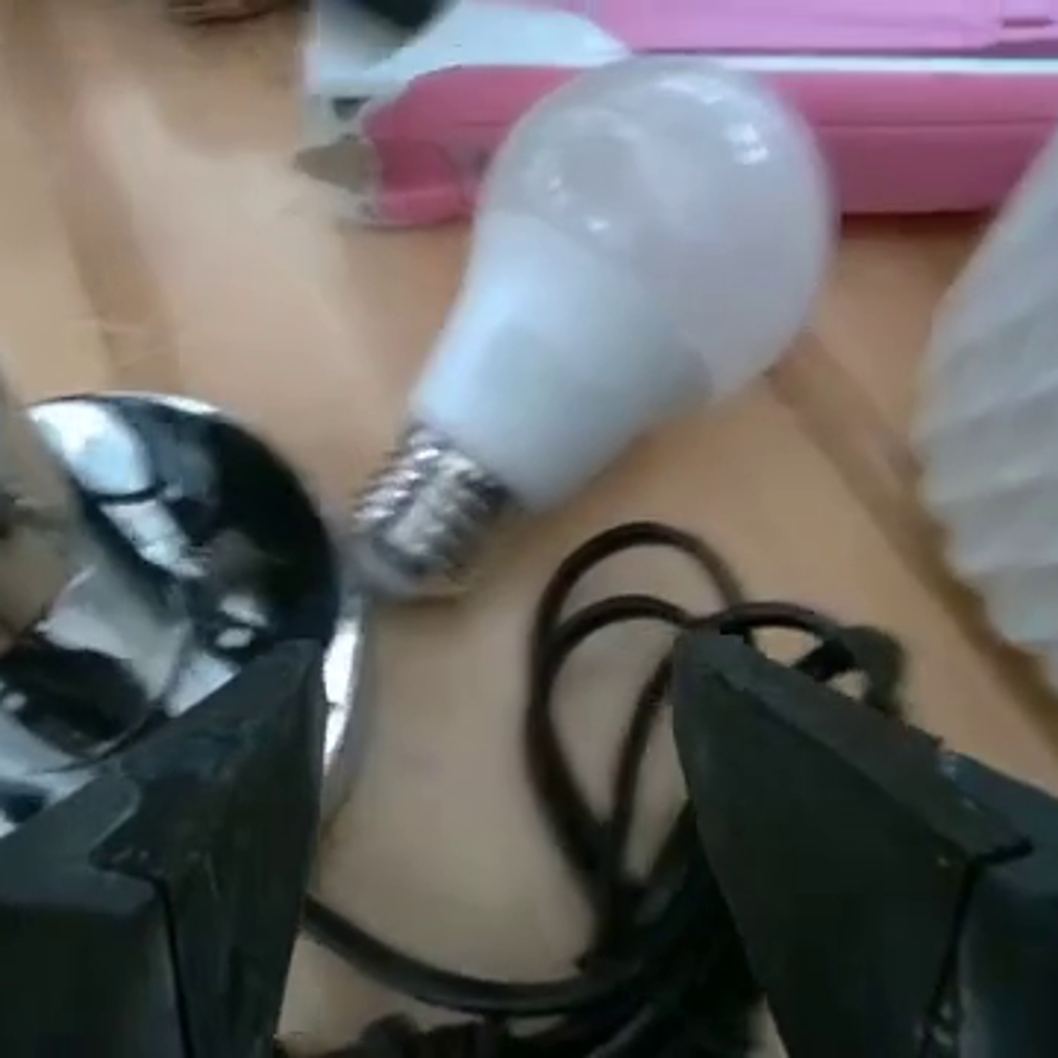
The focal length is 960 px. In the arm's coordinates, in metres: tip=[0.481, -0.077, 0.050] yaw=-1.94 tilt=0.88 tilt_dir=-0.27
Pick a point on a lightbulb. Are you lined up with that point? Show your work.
Lightbulb: at (653, 224)
Going straight down, the gripper lands at: (515, 793)
Error right in the image ~ 0.025 m
Error up in the image ~ 0.071 m
Image right, in the arm's axes = (cos(yaw), sin(yaw)) = (cos(-1.94), sin(-1.94)) = (-0.361, -0.933)
Image up, in the arm's axes = (-sin(yaw), cos(yaw)) = (0.933, -0.361)
Move = error right * image right + error up * image up = 0.025 * (-0.361, -0.933) + 0.071 * (0.933, -0.361) = (0.057, -0.049) m
Target = tip + move = (0.481, -0.077) + (0.057, -0.049) = (0.538, -0.126) m
Distance to move = sqrt(0.057**2 + (-0.049)**2) = 0.075 m
Lined up (within 0.02 m)? 0.075 >= 0.02, so no
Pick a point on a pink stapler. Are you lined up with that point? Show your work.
Pink stapler: at (933, 83)
Going straight down, the gripper lands at: (515, 793)
Error right in the image ~ 0.083 m
Error up in the image ~ 0.116 m
Image right, in the arm's axes = (cos(yaw), sin(yaw)) = (cos(-1.94), sin(-1.94)) = (-0.361, -0.933)
Image up, in the arm's axes = (-sin(yaw), cos(yaw)) = (0.933, -0.361)
Move = error right * image right + error up * image up = 0.083 * (-0.361, -0.933) + 0.116 * (0.933, -0.361) = (0.078, -0.119) m
Target = tip + move = (0.481, -0.077) + (0.078, -0.119) = (0.559, -0.196) m
Distance to move = sqrt(0.078**2 + (-0.119)**2) = 0.142 m
Lined up (within 0.02 m)? 0.142 >= 0.02, so no
